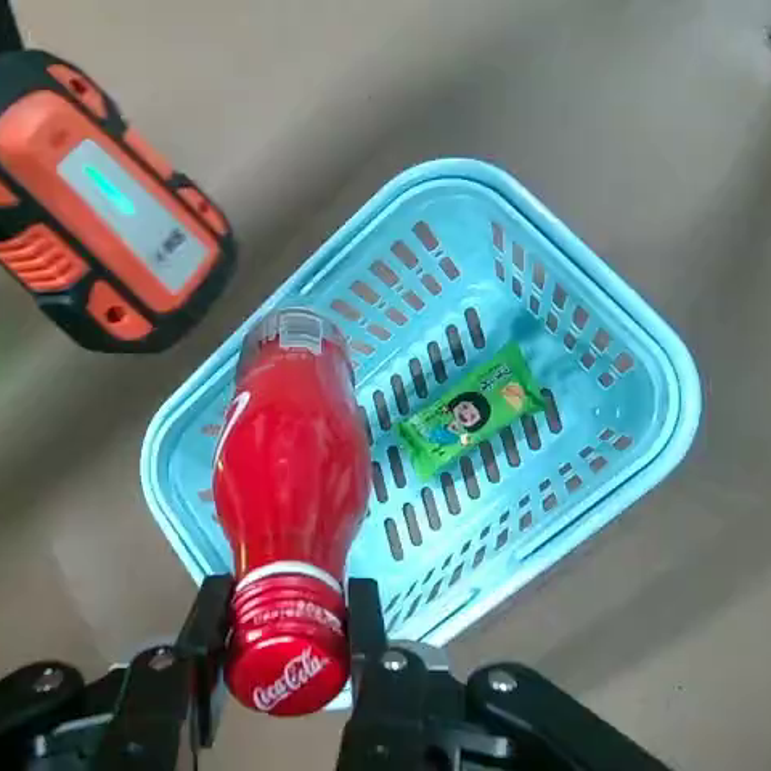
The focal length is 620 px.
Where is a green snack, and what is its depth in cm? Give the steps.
Location: (498, 392)
Edge pixels: (407, 447), (531, 373)
Span in the image = sqrt((531 - 407)**2 + (447 - 373)**2) = 144 px
Physical span ~ 11.6 cm
Distance = focal length * physical span / span in the image = 620 * 11.6 / 144 = 49.9 cm
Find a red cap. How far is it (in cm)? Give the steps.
Location: (288, 646)
Edge pixels: (287, 574), (287, 715)
Span in the image = 715 - 574 = 141 px
Physical span ~ 3.0 cm
Distance = focal length * physical span / span in the image = 620 * 3.0 / 141 = 13.2 cm
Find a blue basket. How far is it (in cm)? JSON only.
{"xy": [452, 265], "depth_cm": 49.2}
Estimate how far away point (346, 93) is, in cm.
60.5
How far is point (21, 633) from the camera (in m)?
0.703
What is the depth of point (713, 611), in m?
0.466
